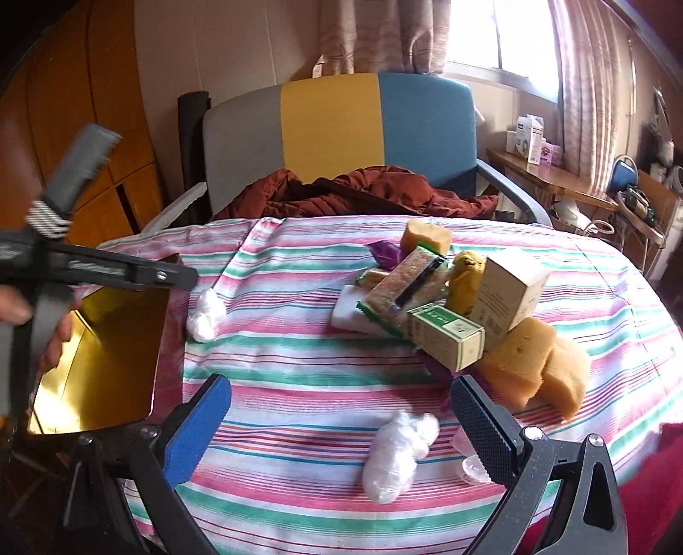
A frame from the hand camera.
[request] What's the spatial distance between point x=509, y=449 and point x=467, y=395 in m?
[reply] 0.034 m
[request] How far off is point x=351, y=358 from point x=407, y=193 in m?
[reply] 0.456 m
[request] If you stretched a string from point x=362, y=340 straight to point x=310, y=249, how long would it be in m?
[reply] 0.197 m
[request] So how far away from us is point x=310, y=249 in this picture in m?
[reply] 0.411 m
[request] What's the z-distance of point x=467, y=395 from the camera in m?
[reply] 0.091 m
